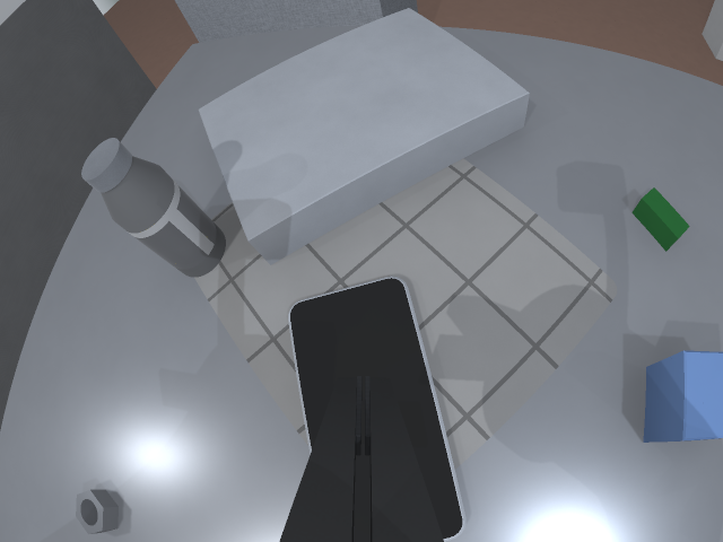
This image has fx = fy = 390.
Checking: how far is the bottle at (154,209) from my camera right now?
The camera is 20.6 centimetres from the bottle at (154,209).
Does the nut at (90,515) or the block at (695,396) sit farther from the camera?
That would be the nut.
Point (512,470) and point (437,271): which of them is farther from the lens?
Point (437,271) is deeper.
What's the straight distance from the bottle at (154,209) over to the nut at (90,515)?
Just about 23.8 centimetres.
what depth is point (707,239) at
It's 20.9 centimetres away.
